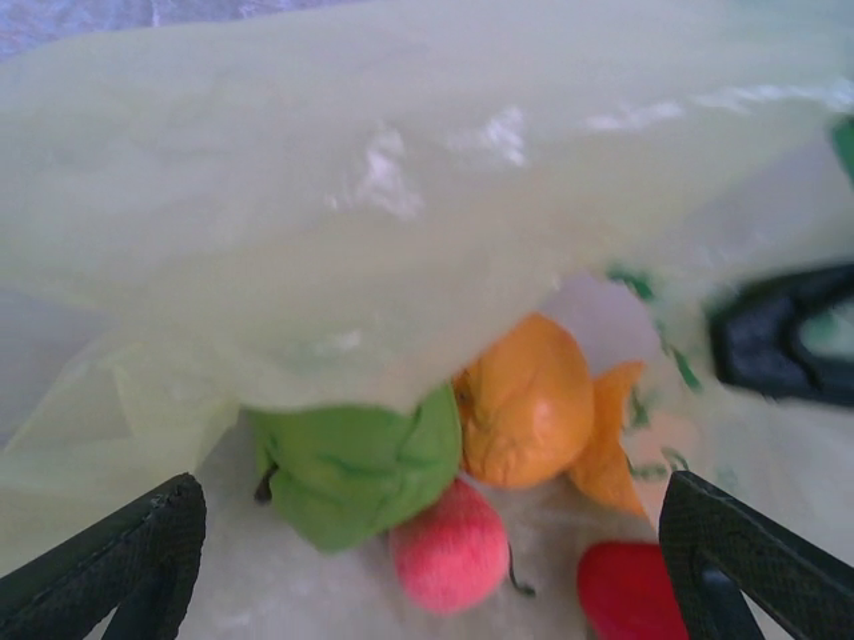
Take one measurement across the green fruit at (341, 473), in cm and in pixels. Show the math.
Real span ≈ 5.8 cm
Edge pixels: (266, 484), (459, 458)
Apparent span = sqrt((459 - 266)^2 + (484 - 458)^2) = 195 px
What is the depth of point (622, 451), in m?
0.191
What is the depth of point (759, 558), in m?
0.068
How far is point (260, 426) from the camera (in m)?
0.152
